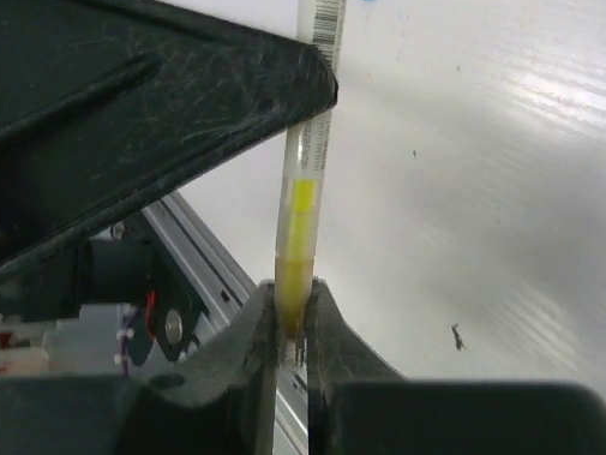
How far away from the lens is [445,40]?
0.224 m

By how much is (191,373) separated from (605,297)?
155mm

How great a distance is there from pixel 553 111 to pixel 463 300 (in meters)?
0.087

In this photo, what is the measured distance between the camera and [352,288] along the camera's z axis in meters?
0.266

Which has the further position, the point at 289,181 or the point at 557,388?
the point at 289,181

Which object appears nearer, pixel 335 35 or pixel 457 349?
pixel 335 35

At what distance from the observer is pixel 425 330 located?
0.226 metres

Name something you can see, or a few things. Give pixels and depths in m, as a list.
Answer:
- metal rail [207, 281]: 0.388 m

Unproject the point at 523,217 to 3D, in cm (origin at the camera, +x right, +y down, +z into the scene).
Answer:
(9.0, -0.4, 19.1)

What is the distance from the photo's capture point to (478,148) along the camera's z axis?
209 mm

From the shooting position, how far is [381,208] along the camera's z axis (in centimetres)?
25.1

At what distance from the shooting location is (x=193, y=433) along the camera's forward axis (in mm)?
42

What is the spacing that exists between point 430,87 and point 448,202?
5.8 cm

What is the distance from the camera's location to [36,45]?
0.303 ft

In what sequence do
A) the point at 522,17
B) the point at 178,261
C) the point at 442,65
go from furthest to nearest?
the point at 178,261
the point at 442,65
the point at 522,17

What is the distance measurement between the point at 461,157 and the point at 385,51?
7.8 cm

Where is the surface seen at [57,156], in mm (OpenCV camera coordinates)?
(-50, -14, 97)

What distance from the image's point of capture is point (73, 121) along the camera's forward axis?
0.096 m
